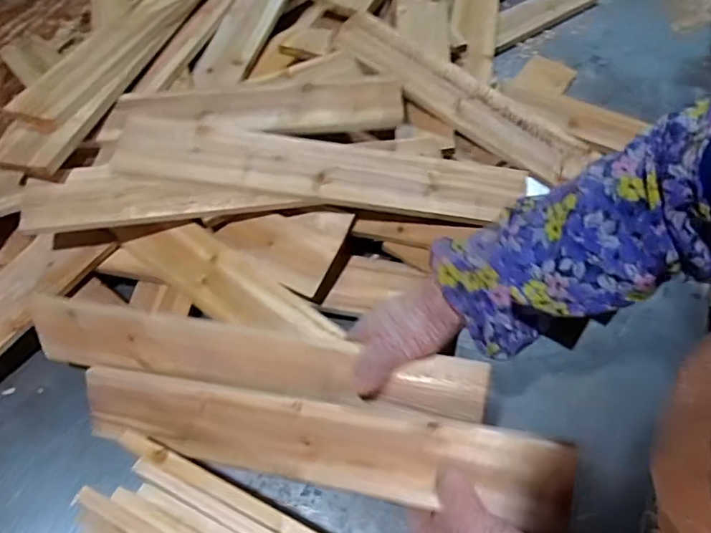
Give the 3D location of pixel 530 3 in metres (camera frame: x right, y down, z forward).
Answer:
(0.348, -0.526, 1.019)

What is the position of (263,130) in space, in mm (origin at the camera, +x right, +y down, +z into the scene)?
(-115, -171, 638)

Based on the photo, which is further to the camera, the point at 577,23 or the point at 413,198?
the point at 577,23

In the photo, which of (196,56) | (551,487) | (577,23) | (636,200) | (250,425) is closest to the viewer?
(636,200)

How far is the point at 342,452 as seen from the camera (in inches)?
18.63

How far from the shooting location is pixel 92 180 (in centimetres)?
60.2

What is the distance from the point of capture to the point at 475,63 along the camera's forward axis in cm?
84.0

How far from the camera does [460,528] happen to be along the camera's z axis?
41.1 cm

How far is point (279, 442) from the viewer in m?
0.49

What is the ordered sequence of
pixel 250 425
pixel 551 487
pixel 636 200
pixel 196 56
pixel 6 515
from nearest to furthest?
pixel 636 200 < pixel 551 487 < pixel 250 425 < pixel 6 515 < pixel 196 56

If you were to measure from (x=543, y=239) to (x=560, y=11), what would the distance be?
805 millimetres

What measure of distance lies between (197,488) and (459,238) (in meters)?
0.40

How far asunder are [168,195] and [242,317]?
0.562 ft

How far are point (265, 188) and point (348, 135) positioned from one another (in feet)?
0.49

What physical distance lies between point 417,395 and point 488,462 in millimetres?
82

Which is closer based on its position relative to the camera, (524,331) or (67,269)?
(524,331)

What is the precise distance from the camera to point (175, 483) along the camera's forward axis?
478 mm

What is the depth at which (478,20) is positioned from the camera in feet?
2.95

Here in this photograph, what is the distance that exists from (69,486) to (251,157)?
0.42m

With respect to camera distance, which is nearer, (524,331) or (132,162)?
(524,331)

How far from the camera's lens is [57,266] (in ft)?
2.04

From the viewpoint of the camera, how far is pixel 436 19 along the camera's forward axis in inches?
32.06

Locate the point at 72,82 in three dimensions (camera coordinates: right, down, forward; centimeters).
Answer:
(-37.1, -24.0, 66.7)
